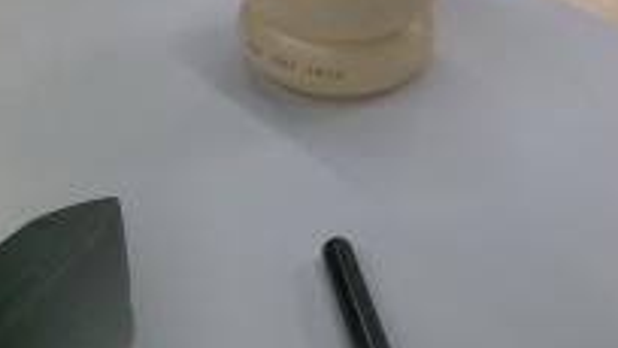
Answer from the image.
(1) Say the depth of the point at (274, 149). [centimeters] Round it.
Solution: 30 centimeters
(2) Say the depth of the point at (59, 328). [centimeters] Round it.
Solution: 8 centimeters
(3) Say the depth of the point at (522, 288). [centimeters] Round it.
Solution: 24 centimeters
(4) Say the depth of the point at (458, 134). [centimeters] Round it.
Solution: 30 centimeters
